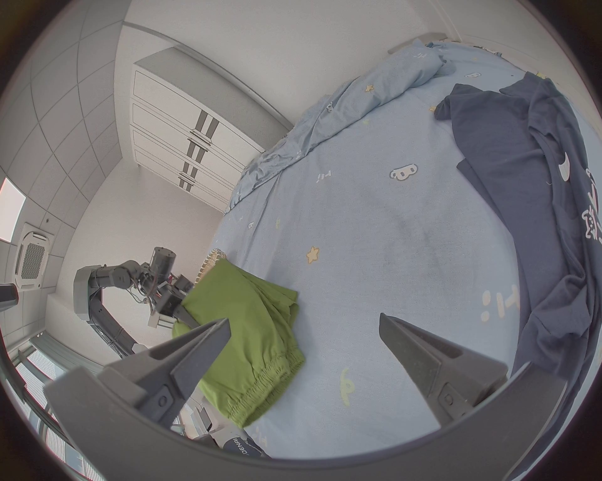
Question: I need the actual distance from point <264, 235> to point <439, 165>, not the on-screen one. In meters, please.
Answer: 0.505 meters

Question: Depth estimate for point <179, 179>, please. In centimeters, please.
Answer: 190.0 centimeters

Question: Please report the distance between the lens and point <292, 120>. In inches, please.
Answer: 56.7 inches

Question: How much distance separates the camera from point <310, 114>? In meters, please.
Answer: 0.686 meters

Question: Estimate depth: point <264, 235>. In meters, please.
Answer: 0.547 meters

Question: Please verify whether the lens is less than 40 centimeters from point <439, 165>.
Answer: yes

